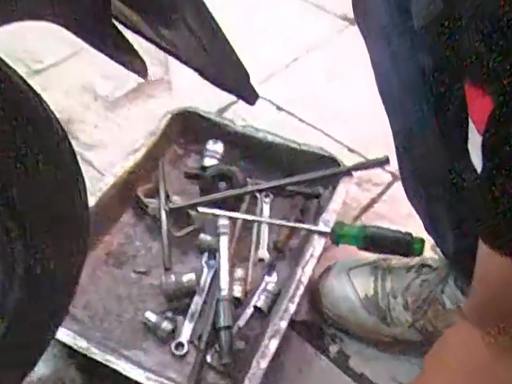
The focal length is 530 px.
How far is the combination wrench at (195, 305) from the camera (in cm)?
63.8
